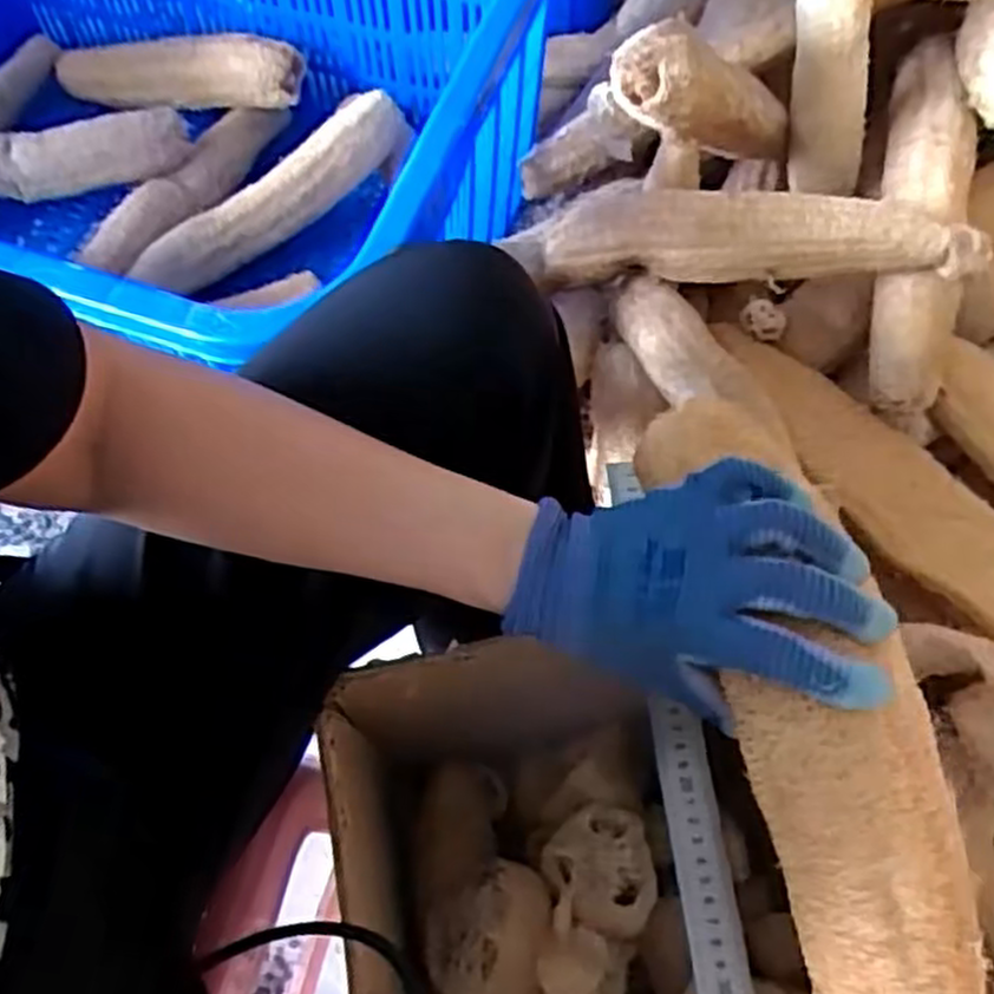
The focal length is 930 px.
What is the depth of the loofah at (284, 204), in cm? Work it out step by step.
Endpoints: (157, 287), (399, 108)
Actual size ≈ 31.9 cm
Apparent size = √((399 − 157)² + (287 − 108)²) = 301 px
Depth = focal length × actual size ÷ apparent size = 930 × 31.9 ÷ 301 = 98.6 cm
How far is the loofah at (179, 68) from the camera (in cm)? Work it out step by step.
Endpoints: (55, 71), (305, 71)
Actual size ≈ 28.8 cm
Apparent size = 305 − 55 = 250 px
Depth = focal length × actual size ÷ apparent size = 930 × 28.8 ÷ 250 = 107.1 cm
